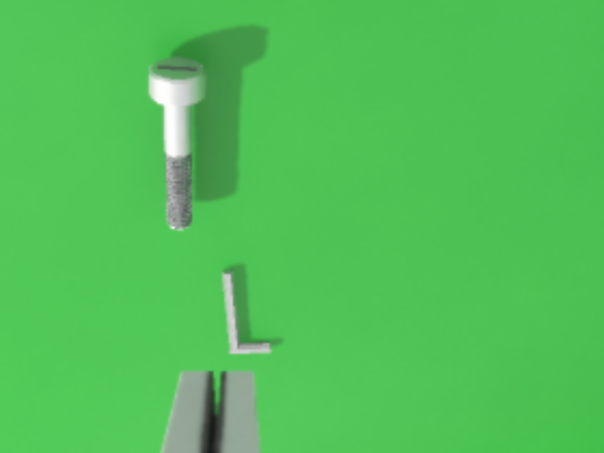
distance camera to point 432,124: 0.234 meters.
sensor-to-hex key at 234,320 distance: 0.272 meters.
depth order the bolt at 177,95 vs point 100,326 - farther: Point 100,326.
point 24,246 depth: 0.254 meters.
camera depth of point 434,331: 0.283 meters.
